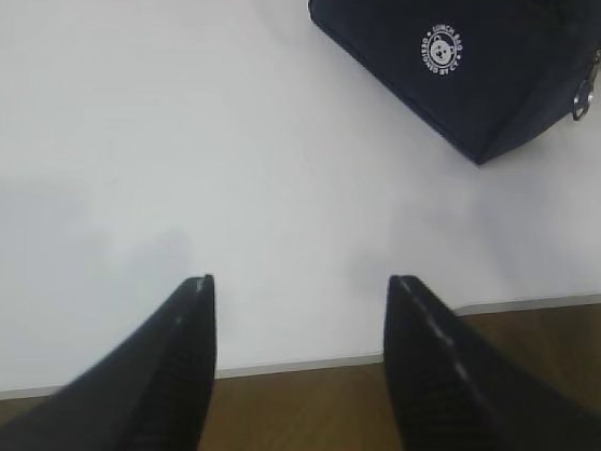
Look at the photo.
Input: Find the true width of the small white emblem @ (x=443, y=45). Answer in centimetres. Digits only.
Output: 2.9
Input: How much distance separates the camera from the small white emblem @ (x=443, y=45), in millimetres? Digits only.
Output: 335
